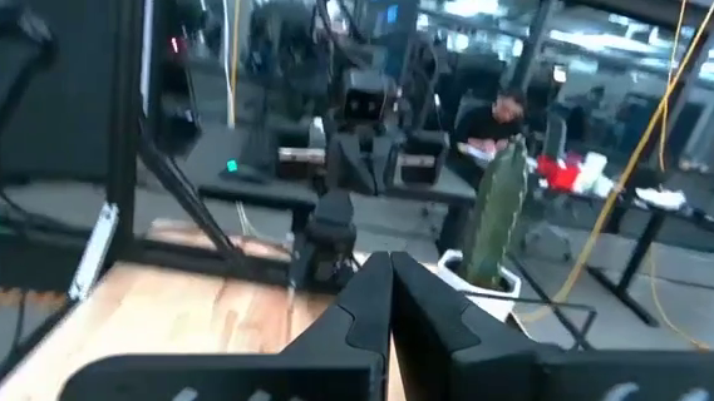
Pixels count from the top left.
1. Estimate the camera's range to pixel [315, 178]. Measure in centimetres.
Looks like 43.9 centimetres.
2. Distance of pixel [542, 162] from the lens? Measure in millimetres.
Somewhere near 2597 millimetres.
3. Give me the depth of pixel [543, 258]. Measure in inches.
The depth is 136.1 inches.
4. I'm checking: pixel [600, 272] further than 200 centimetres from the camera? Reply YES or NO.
YES.
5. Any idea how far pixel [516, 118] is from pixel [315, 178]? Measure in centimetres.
approx 302.3 centimetres
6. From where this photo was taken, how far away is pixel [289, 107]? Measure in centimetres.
Estimated at 347.6 centimetres.
